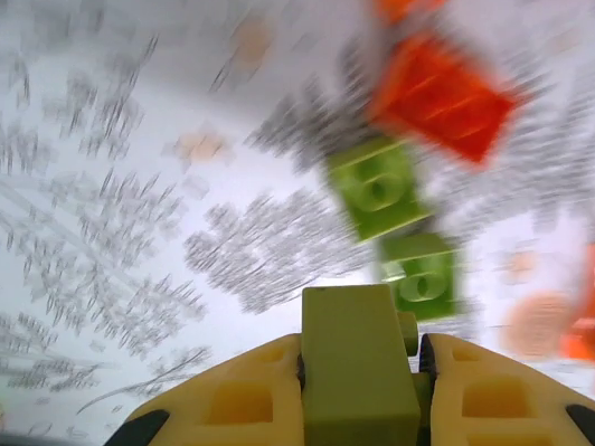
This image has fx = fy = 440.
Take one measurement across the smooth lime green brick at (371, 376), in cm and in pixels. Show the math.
Physical size ~ 1.8 cm
Opposite edges: (304, 378), (411, 375)
Size in pixels = sqrt((411 - 304)**2 + (378 - 375)**2) = 107 px
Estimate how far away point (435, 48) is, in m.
0.15
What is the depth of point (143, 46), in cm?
15.3
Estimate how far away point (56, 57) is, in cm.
15.0
